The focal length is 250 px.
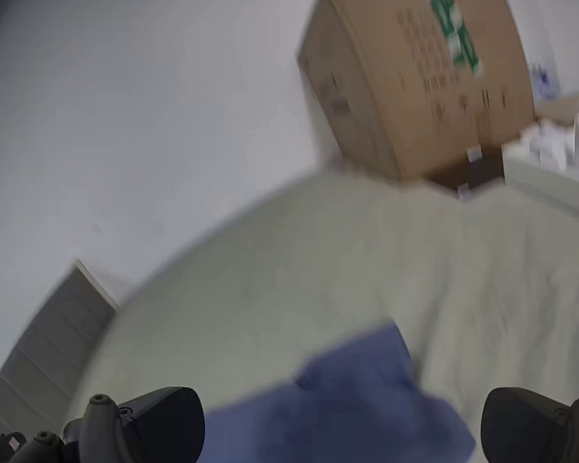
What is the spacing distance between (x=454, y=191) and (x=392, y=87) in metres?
0.263

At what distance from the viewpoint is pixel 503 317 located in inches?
7.24

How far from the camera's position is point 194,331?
19.49 inches

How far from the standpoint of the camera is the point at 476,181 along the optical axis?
1.347 ft

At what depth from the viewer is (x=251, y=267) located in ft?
1.913

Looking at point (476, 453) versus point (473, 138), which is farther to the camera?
point (473, 138)

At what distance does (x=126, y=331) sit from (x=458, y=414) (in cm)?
102.9

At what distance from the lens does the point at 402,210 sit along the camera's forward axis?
0.455 meters

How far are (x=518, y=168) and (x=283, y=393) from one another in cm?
52.7

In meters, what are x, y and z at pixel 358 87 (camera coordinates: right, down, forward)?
(0.131, -0.315, 0.473)

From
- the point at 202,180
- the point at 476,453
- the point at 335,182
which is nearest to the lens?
the point at 476,453

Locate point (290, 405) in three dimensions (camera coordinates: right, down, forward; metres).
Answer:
(-0.007, 0.198, 0.243)

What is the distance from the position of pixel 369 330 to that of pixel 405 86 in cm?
50.7

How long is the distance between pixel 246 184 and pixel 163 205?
41.3 cm

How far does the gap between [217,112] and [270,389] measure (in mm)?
1052

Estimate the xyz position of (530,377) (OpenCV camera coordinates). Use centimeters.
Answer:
(21.0, 12.4, 12.0)

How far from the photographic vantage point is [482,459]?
94 mm

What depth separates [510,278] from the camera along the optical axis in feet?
0.698

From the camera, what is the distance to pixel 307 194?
2.705 feet

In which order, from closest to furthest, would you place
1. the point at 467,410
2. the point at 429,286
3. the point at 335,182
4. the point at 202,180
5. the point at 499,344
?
the point at 467,410 < the point at 499,344 < the point at 429,286 < the point at 335,182 < the point at 202,180

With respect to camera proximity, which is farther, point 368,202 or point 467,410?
point 368,202

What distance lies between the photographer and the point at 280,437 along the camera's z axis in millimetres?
212

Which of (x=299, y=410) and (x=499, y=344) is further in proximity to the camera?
(x=299, y=410)
